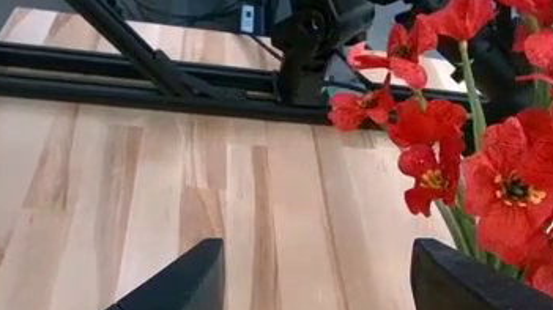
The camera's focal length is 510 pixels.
The separation between the fingertips and the red-orange flower near (353,106) measures 13.8cm.
